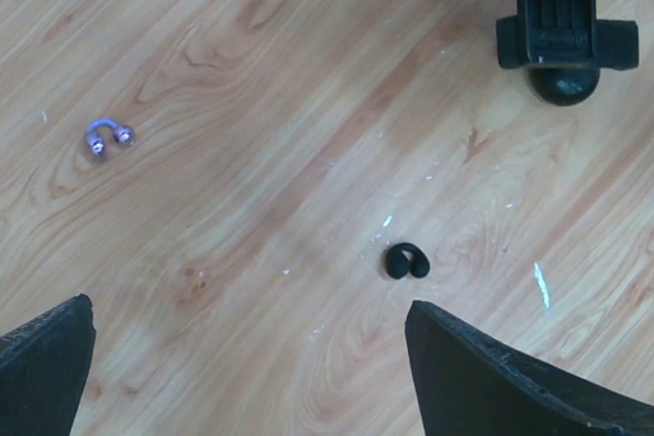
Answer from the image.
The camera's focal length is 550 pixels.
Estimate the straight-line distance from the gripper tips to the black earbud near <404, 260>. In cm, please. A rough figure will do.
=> ~20 cm
